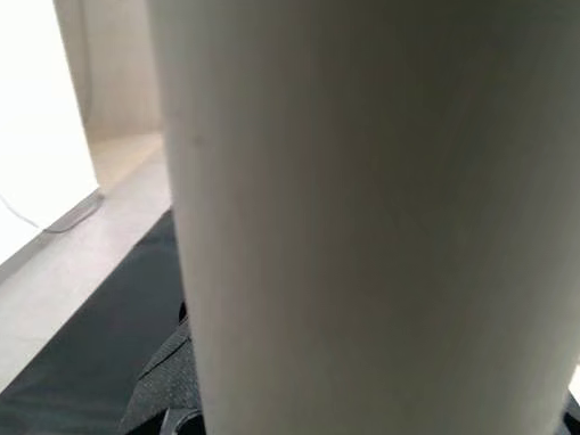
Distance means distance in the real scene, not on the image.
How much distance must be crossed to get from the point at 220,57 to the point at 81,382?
12.23 inches

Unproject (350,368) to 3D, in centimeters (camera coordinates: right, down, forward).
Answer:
(0.7, 1.7, 5.1)

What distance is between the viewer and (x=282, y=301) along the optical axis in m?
0.049

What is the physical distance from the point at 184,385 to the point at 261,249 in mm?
31

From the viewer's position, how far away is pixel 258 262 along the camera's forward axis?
0.158ft

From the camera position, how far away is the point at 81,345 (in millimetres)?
327

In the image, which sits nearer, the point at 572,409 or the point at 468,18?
the point at 468,18

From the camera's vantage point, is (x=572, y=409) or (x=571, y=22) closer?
(x=571, y=22)

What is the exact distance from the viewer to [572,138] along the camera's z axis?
4.1 cm

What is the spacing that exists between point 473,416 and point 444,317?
0.017 metres

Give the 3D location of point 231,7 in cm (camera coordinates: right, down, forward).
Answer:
(-0.5, -1.8, 3.9)

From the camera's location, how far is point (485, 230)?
4.4cm

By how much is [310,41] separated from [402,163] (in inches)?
0.51

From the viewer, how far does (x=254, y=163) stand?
0.143ft

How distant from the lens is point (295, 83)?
3.9 cm

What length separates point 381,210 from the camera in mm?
43

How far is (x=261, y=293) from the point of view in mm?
50

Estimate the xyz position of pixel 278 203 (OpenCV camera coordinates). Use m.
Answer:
(-0.001, -0.001, 0.044)
